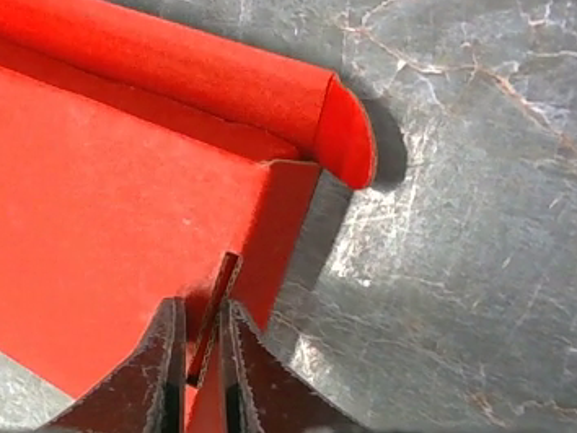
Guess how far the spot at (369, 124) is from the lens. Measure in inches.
5.7
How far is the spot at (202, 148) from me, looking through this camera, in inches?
5.6
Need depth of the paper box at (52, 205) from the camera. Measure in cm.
16.1
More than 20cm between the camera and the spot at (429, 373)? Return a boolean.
false
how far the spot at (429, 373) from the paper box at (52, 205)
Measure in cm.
10.2
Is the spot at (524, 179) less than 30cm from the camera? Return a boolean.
true
